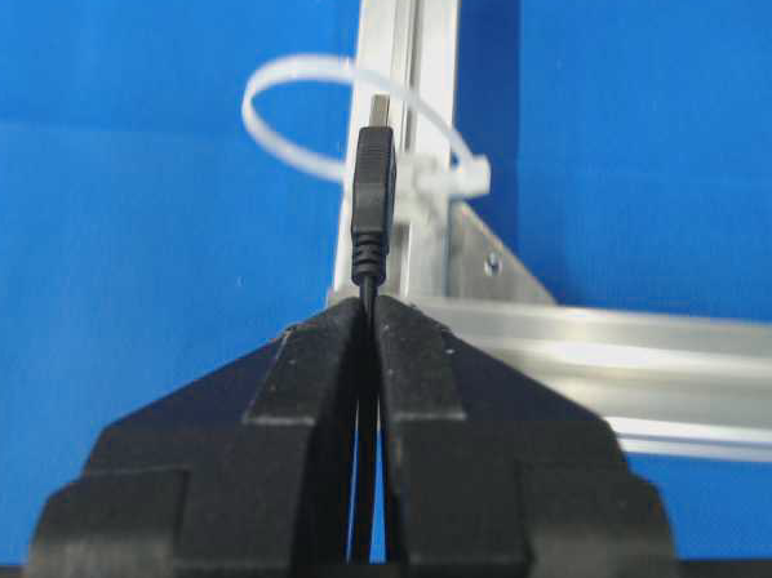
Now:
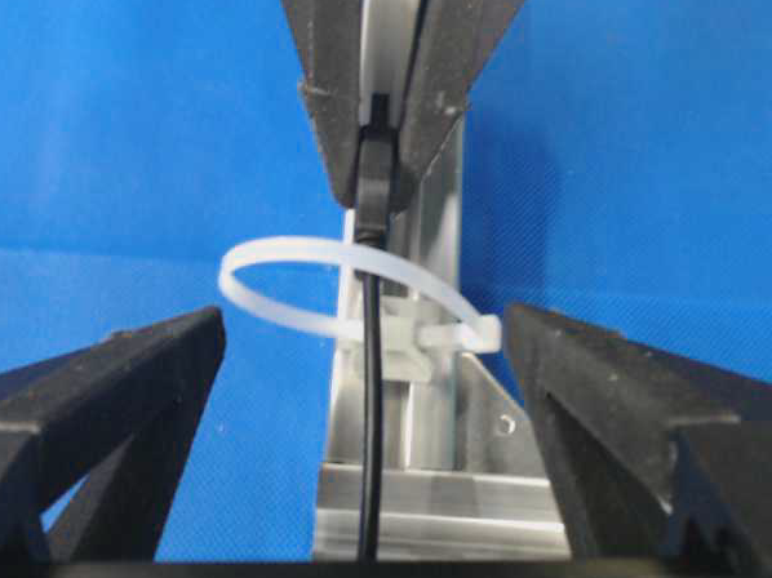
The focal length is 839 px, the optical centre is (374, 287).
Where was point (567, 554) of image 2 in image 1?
[546, 373]
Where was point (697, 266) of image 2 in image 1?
[672, 152]
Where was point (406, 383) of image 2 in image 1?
[406, 226]
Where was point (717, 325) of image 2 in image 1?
[688, 203]
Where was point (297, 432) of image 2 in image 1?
[305, 286]
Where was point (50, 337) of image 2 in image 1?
[80, 199]
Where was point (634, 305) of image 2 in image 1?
[614, 184]
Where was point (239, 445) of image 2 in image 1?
[252, 295]
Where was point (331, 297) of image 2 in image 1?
hidden
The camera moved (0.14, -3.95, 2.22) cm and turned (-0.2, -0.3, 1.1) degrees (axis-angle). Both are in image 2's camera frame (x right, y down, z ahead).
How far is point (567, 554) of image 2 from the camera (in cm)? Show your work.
Match in image 1: (546, 373)
Lens distortion: small
With the camera's turn undone = (546, 373) rotated by (0.2, 0.3, -1.1) degrees = (552, 367)
Shift in y = 367 - 554 = -187 px
Pixels from centre = 367 - 287 = 80 px
Depth = (focal length * move down - pixels from centre * move ahead) / shift = (839 * (-3.95) - 80 * 2.22) / (-187) = (-3314.05 - 177.6) / (-187) = -3491.65 / (-187) = 18.7 cm
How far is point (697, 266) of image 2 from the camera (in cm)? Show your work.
Match in image 1: (672, 152)
Lens distortion: small
With the camera's turn undone = (672, 152) rotated by (0.2, 0.3, -1.1) degrees = (674, 143)
Shift in y = 143 - 266 = -123 px
Pixels from centre = 143 - 287 = -144 px
Depth = (focal length * move down - pixels from centre * move ahead) / shift = (839 * (-3.95) - (-144) * 2.22) / (-123) = (-3314.05 - (-319.68)) / (-123) = -2994.37 / (-123) = 24.3 cm
